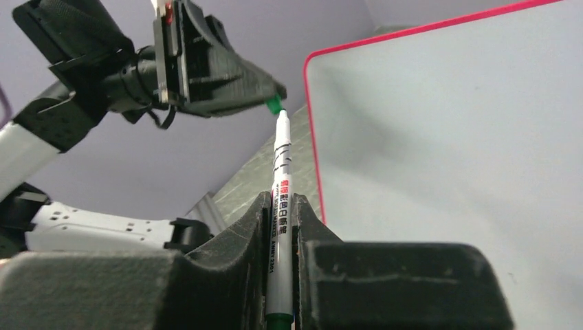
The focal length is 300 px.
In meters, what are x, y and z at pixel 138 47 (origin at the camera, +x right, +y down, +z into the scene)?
(-0.340, -0.250, 0.635)

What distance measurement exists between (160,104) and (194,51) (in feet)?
0.221

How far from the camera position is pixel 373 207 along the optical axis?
1.197 ft

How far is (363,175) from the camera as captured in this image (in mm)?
363

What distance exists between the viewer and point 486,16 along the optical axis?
22.8cm

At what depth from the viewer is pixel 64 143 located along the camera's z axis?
0.329m

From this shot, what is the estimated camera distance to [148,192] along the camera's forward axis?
0.756 metres

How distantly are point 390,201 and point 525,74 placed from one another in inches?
6.95

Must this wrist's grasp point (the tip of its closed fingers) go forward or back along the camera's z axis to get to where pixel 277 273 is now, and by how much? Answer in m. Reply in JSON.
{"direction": "back", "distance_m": 0.046}

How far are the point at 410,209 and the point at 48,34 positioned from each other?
0.389 metres

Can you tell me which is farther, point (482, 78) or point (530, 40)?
point (482, 78)

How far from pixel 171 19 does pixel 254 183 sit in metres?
0.518

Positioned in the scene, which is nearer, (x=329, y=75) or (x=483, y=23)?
(x=483, y=23)

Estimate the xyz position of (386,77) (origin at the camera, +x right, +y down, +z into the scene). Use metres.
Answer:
(0.091, -0.088, 0.303)

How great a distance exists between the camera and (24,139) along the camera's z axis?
0.322m

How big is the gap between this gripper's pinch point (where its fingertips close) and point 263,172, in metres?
0.614

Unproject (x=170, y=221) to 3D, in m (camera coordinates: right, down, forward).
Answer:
(-0.217, 0.100, 0.511)

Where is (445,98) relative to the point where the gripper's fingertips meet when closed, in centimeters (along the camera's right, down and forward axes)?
(13.9, -7.7, 11.8)

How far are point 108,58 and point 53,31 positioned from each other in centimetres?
4.4

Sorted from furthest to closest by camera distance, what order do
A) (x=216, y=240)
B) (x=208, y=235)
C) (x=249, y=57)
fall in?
(x=249, y=57)
(x=208, y=235)
(x=216, y=240)

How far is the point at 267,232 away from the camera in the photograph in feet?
0.379

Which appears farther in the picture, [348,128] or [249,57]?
[249,57]

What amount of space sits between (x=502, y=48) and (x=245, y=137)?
675 millimetres

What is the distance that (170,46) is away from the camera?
0.871 feet

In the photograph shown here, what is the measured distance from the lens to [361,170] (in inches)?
14.23

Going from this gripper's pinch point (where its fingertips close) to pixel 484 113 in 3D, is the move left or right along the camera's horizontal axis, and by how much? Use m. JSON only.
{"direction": "right", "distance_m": 0.162}

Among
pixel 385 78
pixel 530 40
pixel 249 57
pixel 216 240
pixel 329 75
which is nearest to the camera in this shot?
pixel 216 240
